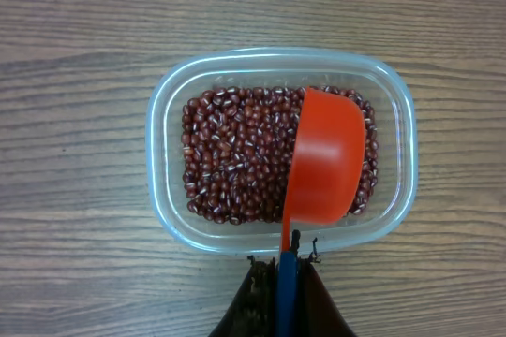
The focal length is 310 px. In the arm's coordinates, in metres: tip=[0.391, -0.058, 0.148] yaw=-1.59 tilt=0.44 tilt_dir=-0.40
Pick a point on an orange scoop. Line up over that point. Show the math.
Orange scoop: pixel (324, 177)
Going straight down, the gripper lands at: (263, 214)
Error right in the picture ≈ 0.023 m
Error up in the picture ≈ 0.029 m
Picture right, in the arm's axes = (cos(yaw), sin(yaw)) = (cos(-1.59), sin(-1.59)) = (-0.019, -1.000)
Picture up, in the arm's axes = (-sin(yaw), cos(yaw)) = (1.000, -0.019)
Move = error right × picture right + error up × picture up = 0.023 × (-0.019, -1.000) + 0.029 × (1.000, -0.019) = (0.029, -0.024) m
Target = tip + move = (0.391, -0.058) + (0.029, -0.024) = (0.420, -0.082) m
Length of the move = √(0.029² + (-0.024)²) = 0.038 m
Lined up before moving (within 0.02 m)? 0.038 ≥ 0.02, so no
